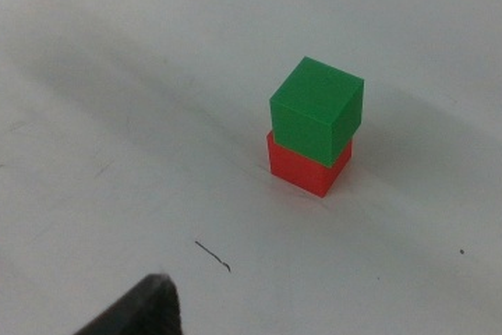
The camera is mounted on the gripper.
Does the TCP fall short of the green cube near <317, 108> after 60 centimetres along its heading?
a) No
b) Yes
a
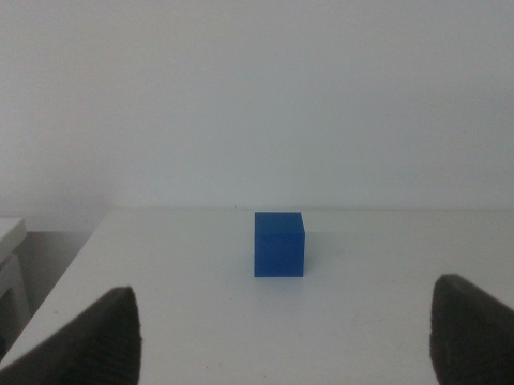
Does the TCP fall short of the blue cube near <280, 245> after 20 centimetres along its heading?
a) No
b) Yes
b
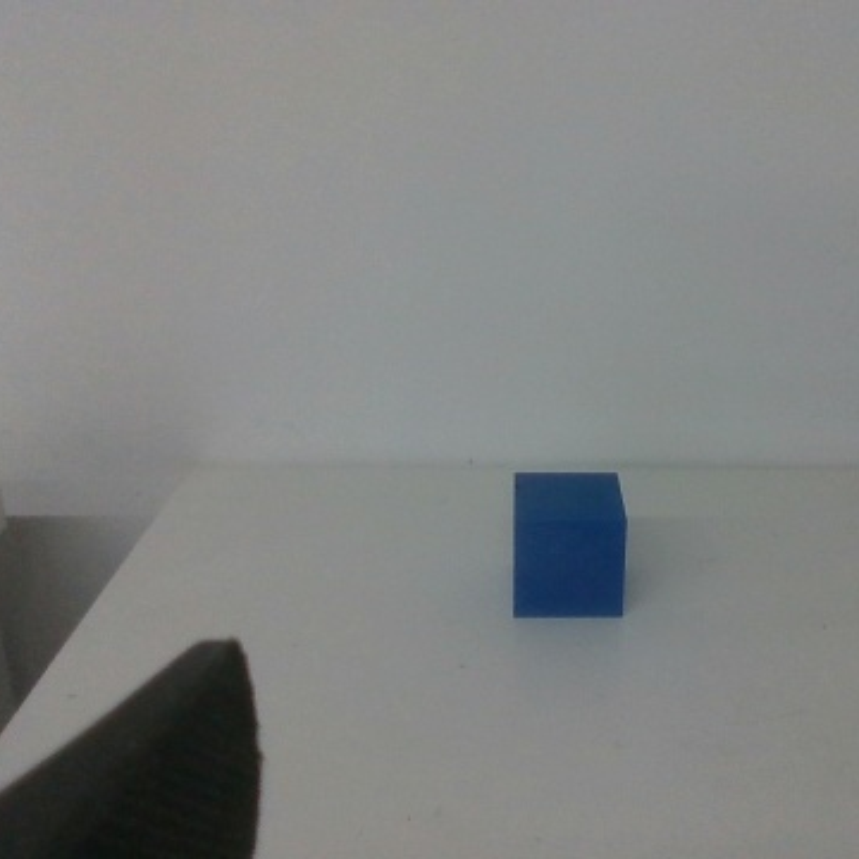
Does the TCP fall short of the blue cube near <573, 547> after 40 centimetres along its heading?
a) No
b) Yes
a
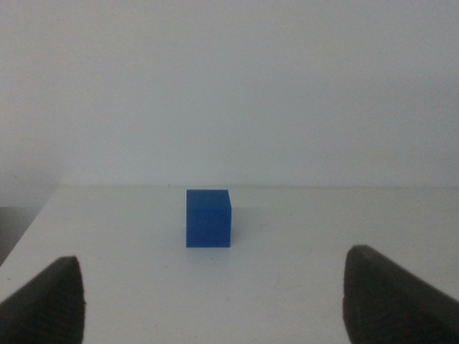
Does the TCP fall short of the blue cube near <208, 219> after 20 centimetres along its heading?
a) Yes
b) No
a
